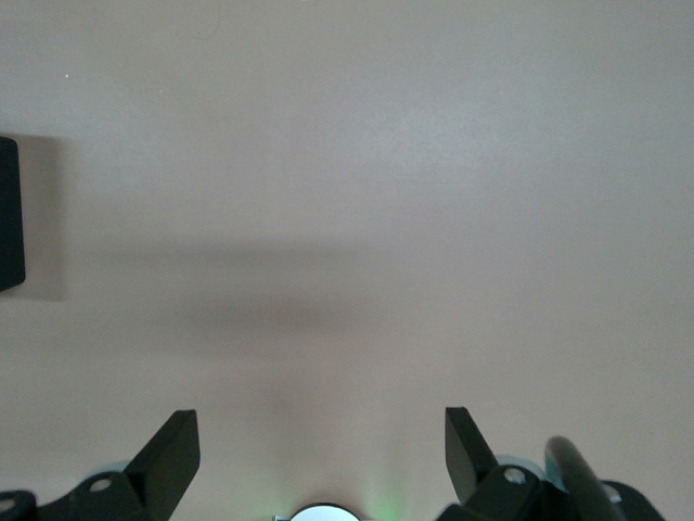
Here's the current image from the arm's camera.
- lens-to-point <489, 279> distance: 63.2 cm.
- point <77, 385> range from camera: 69.2 cm.
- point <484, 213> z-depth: 61.4 cm.
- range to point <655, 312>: 63.0 cm.
